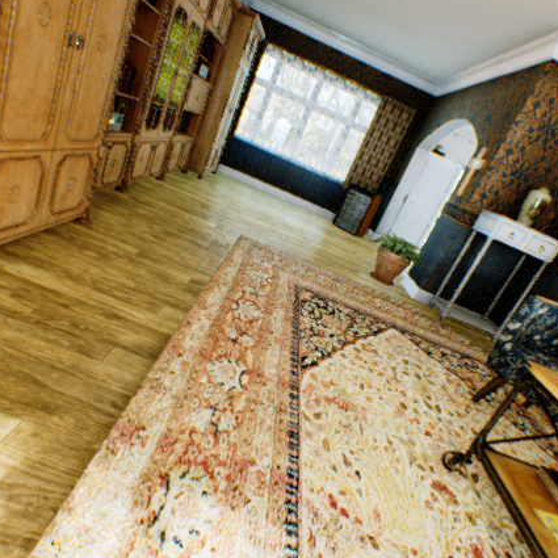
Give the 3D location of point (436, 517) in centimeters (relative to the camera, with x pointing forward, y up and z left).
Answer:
(174, -104, -68)

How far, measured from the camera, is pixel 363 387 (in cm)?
260

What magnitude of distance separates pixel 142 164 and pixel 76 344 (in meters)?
3.57

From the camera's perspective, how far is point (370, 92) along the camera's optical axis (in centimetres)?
861

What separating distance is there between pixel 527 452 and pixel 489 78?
538 cm

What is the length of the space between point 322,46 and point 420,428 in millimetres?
8028

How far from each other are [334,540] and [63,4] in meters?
2.74

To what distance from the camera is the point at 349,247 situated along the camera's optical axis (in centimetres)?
722

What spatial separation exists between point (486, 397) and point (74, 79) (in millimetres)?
3638

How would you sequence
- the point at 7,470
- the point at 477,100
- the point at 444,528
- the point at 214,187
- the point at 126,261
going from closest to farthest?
the point at 7,470 → the point at 444,528 → the point at 126,261 → the point at 477,100 → the point at 214,187

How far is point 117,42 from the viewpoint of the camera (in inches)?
113

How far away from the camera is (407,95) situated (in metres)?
8.59

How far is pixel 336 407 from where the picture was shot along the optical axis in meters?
2.25

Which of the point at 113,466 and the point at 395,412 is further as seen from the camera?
the point at 395,412

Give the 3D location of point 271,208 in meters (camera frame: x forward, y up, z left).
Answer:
(7.65, 1.24, 0.14)

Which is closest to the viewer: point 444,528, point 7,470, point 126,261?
point 7,470

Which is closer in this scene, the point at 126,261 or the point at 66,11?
the point at 66,11

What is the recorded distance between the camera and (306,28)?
27.2ft

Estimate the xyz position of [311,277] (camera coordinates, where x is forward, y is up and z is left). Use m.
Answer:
(4.49, 0.00, -0.35)

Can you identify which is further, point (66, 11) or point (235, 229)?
point (235, 229)

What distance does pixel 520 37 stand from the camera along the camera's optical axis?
5019 mm

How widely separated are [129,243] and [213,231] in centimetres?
141

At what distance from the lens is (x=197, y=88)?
20.1 feet
